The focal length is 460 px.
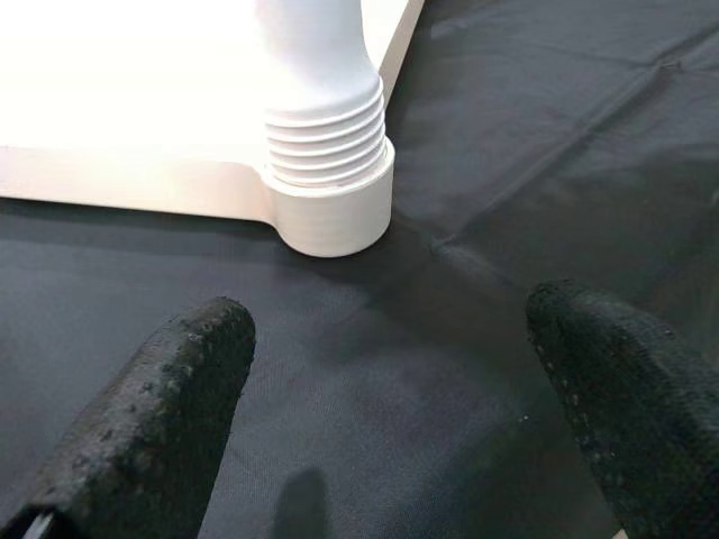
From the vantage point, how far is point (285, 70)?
0.477ft

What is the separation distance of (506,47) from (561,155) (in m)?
0.158

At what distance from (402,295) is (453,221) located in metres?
0.051

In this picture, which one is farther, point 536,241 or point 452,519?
point 536,241

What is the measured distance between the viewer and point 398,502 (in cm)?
13.3

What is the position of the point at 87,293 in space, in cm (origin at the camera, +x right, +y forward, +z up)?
(-11.7, 19.1, -1.0)

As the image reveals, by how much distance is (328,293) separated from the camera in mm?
181

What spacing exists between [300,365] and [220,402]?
0.256 ft

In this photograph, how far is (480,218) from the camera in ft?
0.686

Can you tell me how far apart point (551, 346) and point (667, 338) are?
0.080ft

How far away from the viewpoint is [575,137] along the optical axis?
0.832ft

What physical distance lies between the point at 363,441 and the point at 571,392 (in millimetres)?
74

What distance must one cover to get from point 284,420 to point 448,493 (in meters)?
0.055

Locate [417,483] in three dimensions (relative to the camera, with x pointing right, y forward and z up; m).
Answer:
(0.016, 0.137, -0.065)

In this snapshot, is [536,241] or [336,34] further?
[536,241]

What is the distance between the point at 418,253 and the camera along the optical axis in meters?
0.195

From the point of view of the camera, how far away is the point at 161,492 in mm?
61

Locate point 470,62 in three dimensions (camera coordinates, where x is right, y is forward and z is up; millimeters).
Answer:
(80, 342, 157)

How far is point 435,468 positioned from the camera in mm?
140

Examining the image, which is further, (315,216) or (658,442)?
(315,216)

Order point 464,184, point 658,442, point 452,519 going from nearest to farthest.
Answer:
point 658,442, point 452,519, point 464,184

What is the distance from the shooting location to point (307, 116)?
0.496 ft

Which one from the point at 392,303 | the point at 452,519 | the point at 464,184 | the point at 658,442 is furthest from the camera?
the point at 464,184
